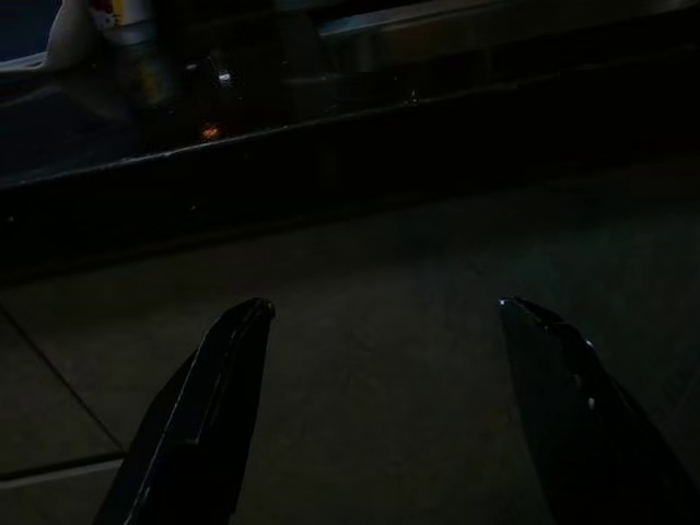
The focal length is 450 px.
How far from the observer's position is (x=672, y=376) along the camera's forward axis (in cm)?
38.3

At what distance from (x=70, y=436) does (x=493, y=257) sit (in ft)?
1.073

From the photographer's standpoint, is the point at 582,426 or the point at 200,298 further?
the point at 200,298

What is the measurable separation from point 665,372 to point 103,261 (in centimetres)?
43.6

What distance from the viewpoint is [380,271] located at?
273mm

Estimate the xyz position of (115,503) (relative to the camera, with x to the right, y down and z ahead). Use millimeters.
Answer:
(-33, 34, 60)

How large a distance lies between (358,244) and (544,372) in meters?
0.176

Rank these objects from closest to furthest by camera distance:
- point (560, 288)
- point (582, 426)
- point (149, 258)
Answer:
point (582, 426) → point (149, 258) → point (560, 288)

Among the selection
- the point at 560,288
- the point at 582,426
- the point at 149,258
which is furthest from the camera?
the point at 560,288

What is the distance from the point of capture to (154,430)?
0.224 feet

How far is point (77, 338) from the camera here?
0.272m

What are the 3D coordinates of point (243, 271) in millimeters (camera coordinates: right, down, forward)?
(-65, 8, 258)

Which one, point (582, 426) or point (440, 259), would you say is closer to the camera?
point (582, 426)

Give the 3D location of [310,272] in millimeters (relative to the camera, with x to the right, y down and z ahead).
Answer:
(-27, 9, 266)

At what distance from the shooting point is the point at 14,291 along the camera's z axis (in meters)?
0.248

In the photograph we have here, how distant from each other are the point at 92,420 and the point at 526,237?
1.060ft

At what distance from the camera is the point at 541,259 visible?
286 millimetres

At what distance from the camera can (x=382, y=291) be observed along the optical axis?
0.283 m

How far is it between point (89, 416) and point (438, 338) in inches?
9.98

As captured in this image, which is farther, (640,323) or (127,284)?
(640,323)

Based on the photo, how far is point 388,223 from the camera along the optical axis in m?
0.252

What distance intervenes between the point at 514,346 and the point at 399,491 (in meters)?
0.378

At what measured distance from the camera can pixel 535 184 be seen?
0.249m
